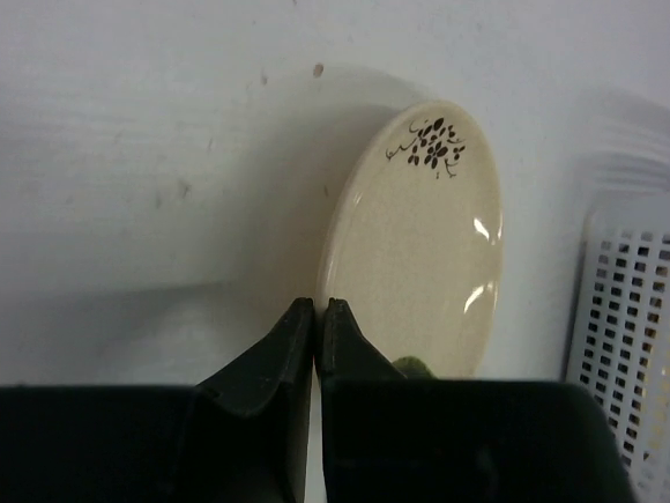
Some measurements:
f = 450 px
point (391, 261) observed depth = 18.0 cm
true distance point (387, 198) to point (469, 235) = 7.1 cm
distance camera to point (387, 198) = 17.2 cm
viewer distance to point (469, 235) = 22.5 cm
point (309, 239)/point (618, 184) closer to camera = point (309, 239)
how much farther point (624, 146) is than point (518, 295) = 6.6 cm
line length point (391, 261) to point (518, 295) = 15.1 cm
